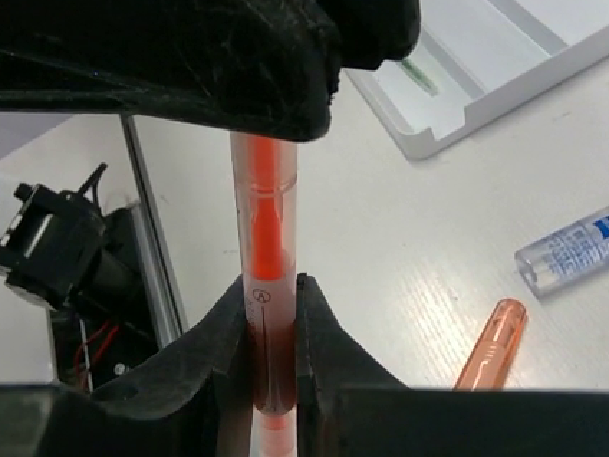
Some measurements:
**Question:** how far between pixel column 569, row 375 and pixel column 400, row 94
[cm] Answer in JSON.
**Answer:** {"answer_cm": 29.8}

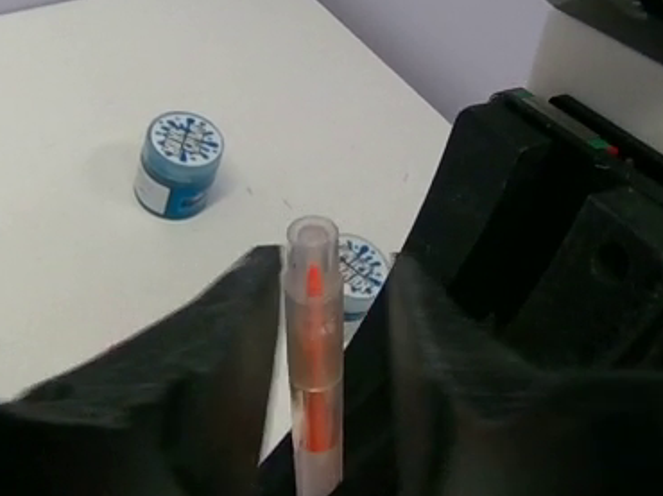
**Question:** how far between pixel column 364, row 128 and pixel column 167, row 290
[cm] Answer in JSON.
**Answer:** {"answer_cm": 31.0}

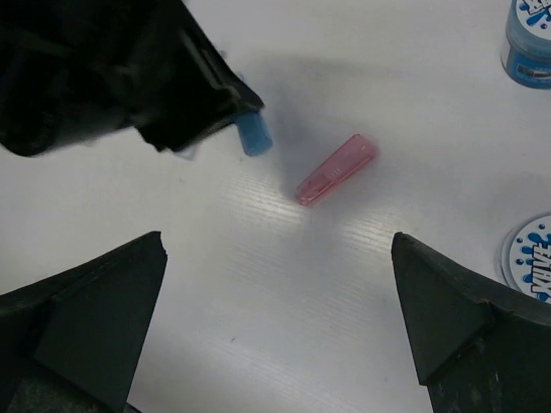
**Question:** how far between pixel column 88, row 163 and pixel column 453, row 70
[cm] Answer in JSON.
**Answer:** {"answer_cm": 43.5}

